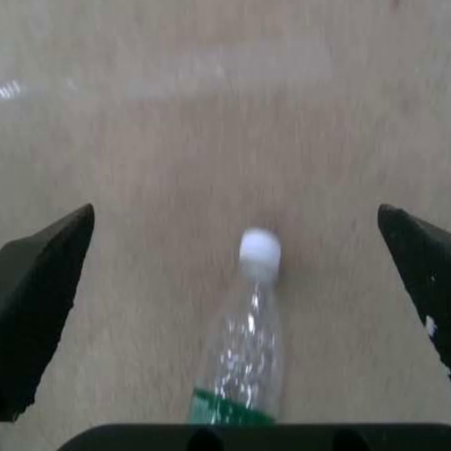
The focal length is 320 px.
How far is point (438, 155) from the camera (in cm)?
24.4
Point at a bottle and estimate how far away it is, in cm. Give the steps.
Pixel: (238, 383)
Endpoints: (210, 324), (280, 333)
Span in the image = √((280 - 210)² + (333 - 324)²) = 71 px
Actual span ≈ 5.1 cm
Distance = focal length · actual span / span in the image = 320 · 5.1 / 71 = 23.0 cm
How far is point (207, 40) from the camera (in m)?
0.33
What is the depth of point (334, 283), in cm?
23.3
